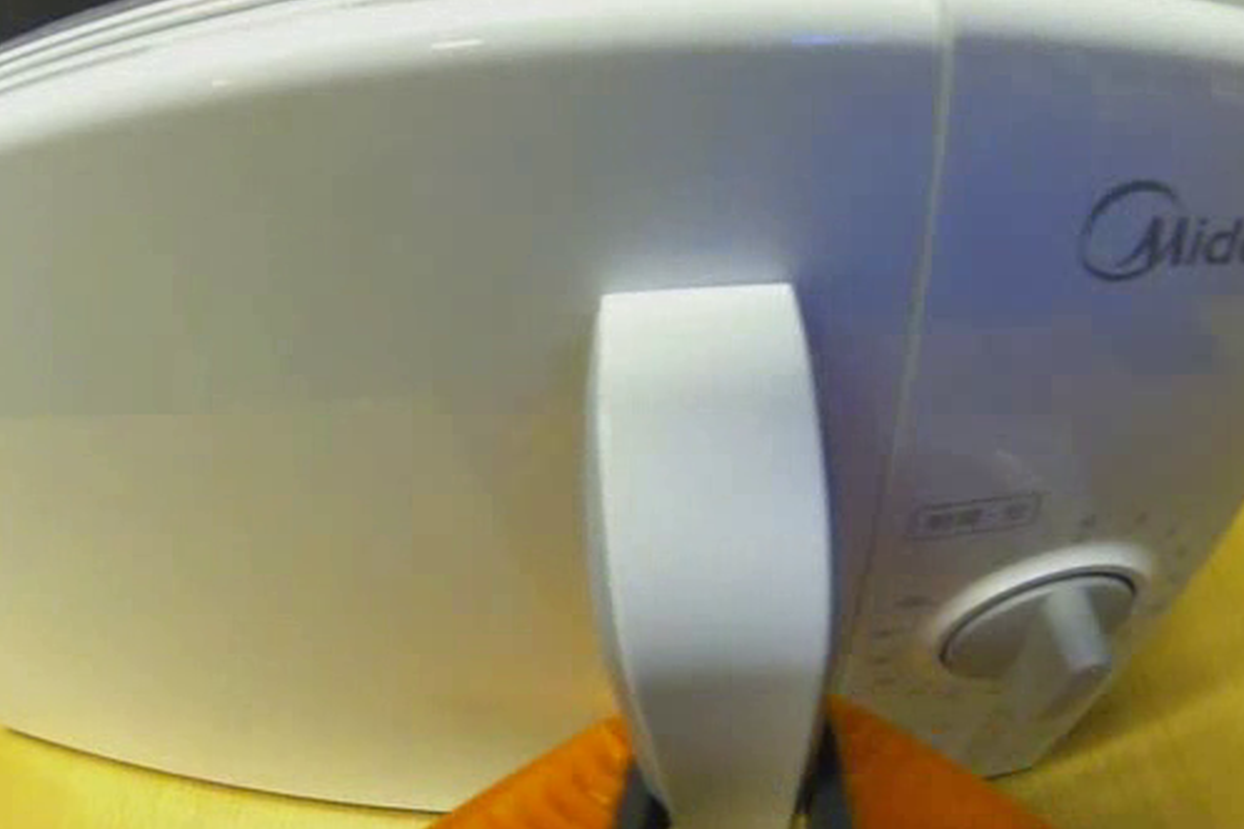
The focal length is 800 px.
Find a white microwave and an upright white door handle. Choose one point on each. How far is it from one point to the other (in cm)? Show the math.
White microwave: at (333, 380), depth ~ 8.2 cm
Upright white door handle: at (703, 530), depth ~ 6.7 cm
Difference across the image ~ 4.5 cm
Depth difference = 8.2 - 6.7 = 1.5 cm
Distance = sqrt(difference across the image**2 + depth difference**2) = sqrt(4.5**2 + 1.5**2) = 4.7 cm
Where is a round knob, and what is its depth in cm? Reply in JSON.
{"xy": [1045, 622], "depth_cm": 11.5}
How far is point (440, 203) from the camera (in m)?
0.069
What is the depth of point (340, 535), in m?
0.100
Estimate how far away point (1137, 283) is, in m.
0.079
